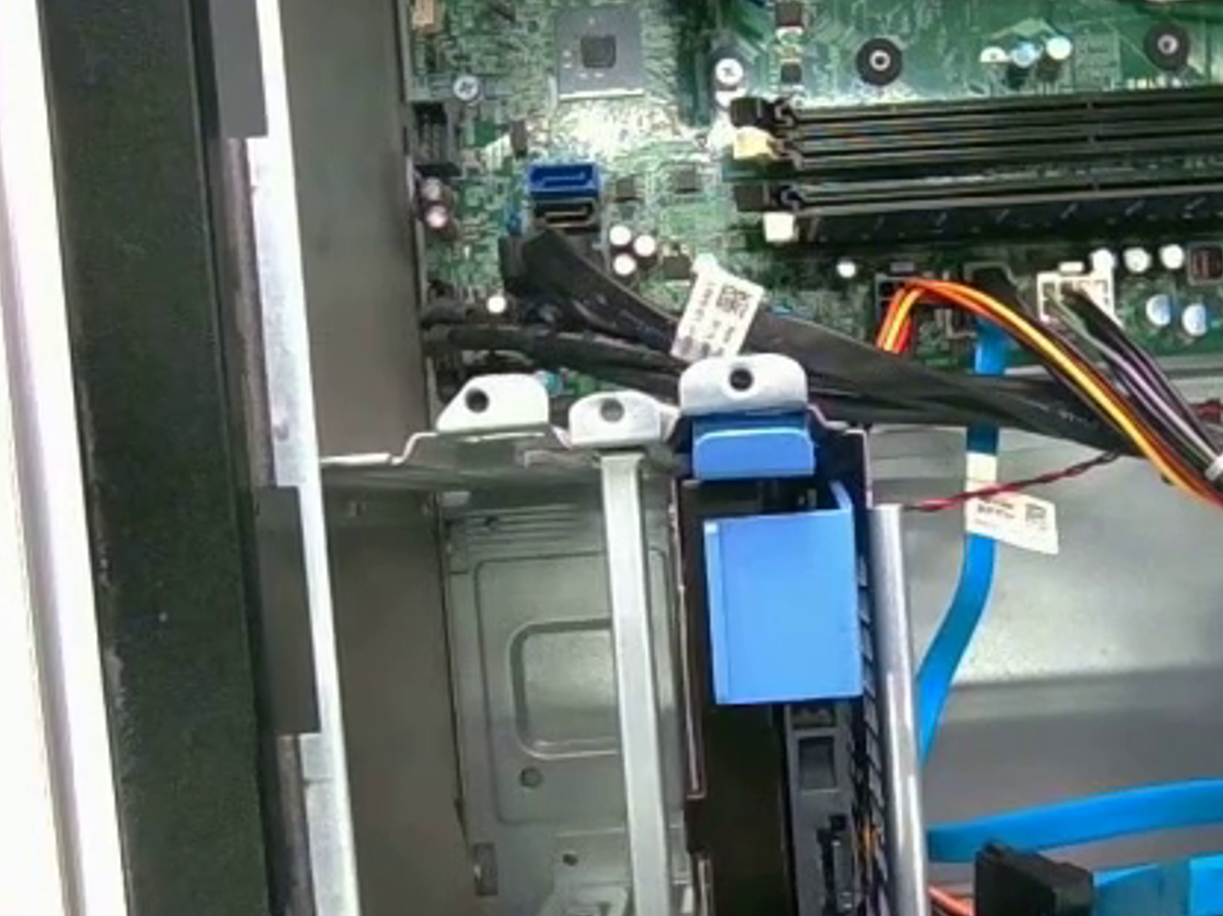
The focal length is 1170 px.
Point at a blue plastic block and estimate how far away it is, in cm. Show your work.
Location: (785, 569)
Edges: (777, 518), (791, 700)
Apparent size = sqrt((791 - 777)^2 + (700 - 518)^2) = 183 px
Physical size ≈ 2.5 cm
Distance = focal length * physical size / apparent size = 1170 * 2.5 / 183 = 16.0 cm
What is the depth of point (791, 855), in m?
0.169
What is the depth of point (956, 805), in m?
0.326
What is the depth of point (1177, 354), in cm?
30.4
